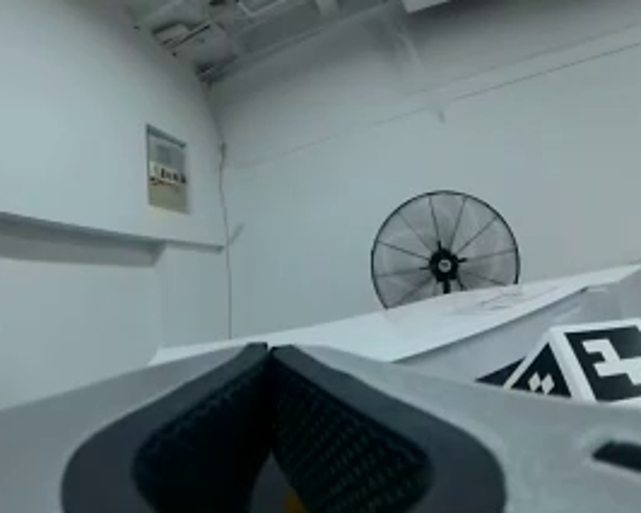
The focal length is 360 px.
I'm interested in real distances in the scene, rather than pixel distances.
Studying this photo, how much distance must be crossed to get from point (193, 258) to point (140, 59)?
147.4 cm

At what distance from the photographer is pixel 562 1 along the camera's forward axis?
2.158 metres

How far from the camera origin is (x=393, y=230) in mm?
2145

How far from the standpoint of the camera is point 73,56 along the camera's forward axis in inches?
58.08

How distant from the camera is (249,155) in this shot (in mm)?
2861

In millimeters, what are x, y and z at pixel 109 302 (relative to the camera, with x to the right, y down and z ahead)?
(-1136, 293, 1821)

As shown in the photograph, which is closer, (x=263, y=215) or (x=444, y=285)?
(x=444, y=285)

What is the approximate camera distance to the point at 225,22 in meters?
2.323

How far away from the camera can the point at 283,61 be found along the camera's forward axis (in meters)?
2.776

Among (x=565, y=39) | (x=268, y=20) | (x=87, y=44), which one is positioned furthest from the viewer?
(x=268, y=20)

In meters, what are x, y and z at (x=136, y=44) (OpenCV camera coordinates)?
(-1.256, -1.422, 1.993)

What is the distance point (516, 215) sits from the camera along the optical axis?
2.331 metres

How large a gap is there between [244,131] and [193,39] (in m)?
0.873

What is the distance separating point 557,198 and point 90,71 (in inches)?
119.57

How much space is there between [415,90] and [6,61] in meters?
2.592

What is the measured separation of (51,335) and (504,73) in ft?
10.598

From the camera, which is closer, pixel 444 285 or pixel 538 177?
pixel 444 285

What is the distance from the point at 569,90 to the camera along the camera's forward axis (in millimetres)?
2198

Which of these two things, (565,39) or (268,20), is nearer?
(565,39)

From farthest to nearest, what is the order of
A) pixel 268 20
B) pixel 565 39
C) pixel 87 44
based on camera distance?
pixel 268 20
pixel 565 39
pixel 87 44

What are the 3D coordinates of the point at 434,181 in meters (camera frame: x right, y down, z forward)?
(0.806, -0.498, 2.475)

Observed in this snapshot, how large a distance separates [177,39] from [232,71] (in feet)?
2.104

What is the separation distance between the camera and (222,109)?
2.939 m
